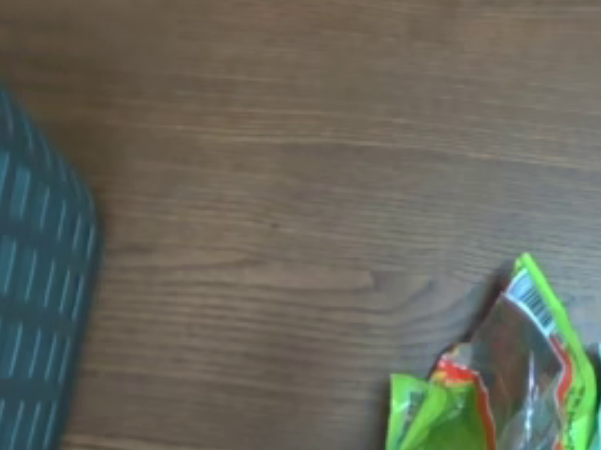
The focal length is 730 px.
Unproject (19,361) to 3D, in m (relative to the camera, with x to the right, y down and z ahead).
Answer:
(-0.140, 0.071, 0.411)

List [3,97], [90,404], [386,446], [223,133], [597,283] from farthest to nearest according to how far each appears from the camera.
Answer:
1. [223,133]
2. [90,404]
3. [597,283]
4. [386,446]
5. [3,97]

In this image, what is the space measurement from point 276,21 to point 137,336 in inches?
9.50

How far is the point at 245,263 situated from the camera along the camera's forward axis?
1.646 feet

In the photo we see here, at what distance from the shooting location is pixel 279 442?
0.466 metres

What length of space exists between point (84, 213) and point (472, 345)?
24.8 cm

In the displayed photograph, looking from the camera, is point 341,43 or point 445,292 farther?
point 341,43

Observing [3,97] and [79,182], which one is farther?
[79,182]

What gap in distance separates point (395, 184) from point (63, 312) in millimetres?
218

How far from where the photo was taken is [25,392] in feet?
1.396

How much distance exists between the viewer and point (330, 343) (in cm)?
47.7

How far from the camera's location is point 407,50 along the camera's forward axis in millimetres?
526

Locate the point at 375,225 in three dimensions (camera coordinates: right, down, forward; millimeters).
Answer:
(52, 0, 494)

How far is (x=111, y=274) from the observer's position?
1.690 feet

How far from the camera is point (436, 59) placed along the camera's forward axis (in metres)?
0.521

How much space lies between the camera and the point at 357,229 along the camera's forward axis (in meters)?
0.495

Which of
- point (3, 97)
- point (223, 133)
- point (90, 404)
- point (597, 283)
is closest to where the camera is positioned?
point (3, 97)

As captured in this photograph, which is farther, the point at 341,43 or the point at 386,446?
the point at 341,43

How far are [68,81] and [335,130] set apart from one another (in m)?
0.191

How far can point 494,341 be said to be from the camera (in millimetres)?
414

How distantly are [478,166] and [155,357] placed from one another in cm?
24.6

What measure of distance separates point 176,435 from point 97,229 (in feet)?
0.461

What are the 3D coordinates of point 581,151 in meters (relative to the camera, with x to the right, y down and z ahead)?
(0.195, -0.053, 0.483)
